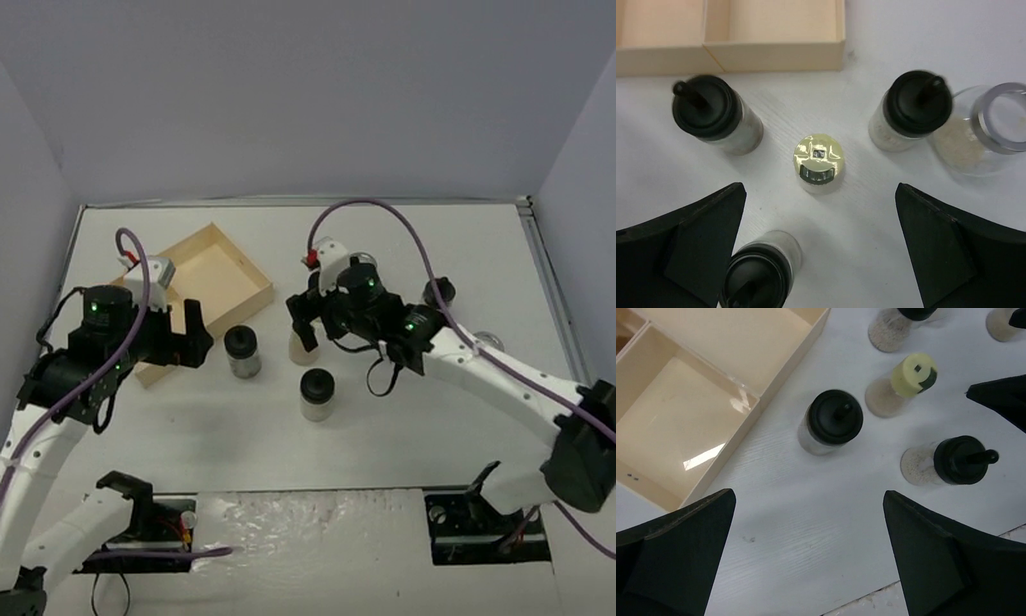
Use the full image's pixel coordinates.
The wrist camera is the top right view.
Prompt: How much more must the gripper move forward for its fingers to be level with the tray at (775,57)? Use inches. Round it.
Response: 9 in

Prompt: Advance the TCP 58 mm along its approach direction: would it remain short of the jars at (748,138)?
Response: yes

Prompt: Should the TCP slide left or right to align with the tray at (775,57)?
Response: left

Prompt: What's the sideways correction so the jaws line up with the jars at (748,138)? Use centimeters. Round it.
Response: 8 cm to the left

